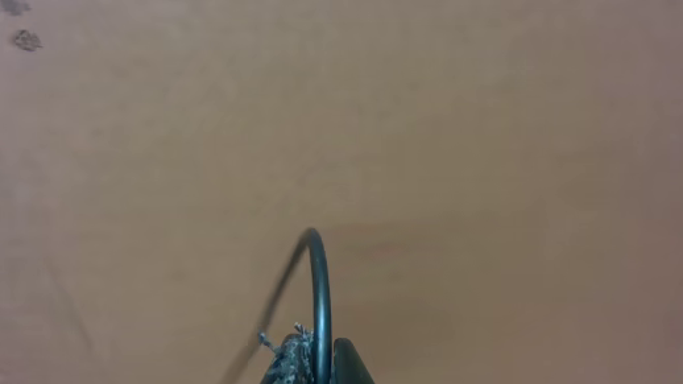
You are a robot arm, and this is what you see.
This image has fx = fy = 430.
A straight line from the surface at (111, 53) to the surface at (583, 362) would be 52.5 centimetres long.
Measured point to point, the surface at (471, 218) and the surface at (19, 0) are 32.9 centimetres apart.
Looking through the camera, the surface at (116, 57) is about 25.3 centimetres away.
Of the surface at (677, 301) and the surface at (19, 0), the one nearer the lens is the surface at (19, 0).
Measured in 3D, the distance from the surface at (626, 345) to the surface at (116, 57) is 54.1 centimetres.
